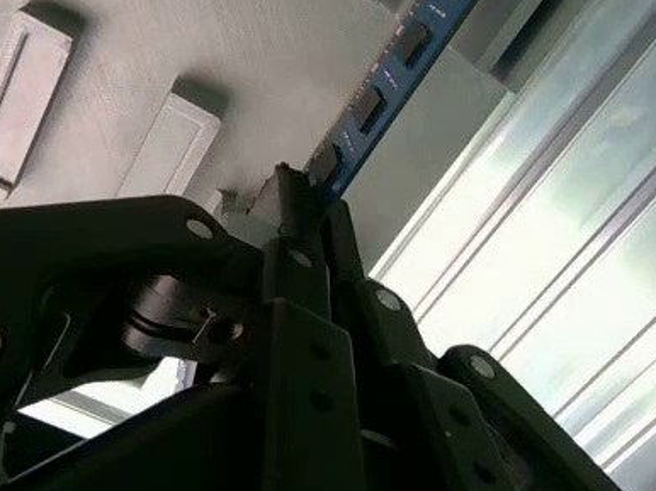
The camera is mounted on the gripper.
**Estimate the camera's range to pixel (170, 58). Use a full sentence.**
The distance from the camera to pixel (170, 58) comes out to 19.8 cm.

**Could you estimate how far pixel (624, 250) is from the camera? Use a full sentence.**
The range from the camera to pixel (624, 250) is 25.3 cm.

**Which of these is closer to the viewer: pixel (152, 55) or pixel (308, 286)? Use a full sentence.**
In the depth comparison of pixel (152, 55) and pixel (308, 286), the closer one is pixel (308, 286).

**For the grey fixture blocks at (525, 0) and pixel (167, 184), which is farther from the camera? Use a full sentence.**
Of the pair the grey fixture blocks at (525, 0) and pixel (167, 184), the one farther out is pixel (167, 184).

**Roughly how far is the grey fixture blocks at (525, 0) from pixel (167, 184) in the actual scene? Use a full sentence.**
The segment joining the grey fixture blocks at (525, 0) and pixel (167, 184) has a length of 11.3 cm.

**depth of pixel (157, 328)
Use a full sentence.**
In this image, the depth of pixel (157, 328) is roughly 11.0 cm.

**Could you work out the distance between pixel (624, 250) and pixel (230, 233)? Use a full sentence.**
From pixel (624, 250) to pixel (230, 233) it is 17.4 cm.

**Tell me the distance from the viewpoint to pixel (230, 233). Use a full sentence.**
The camera is separated from pixel (230, 233) by 13.1 cm.

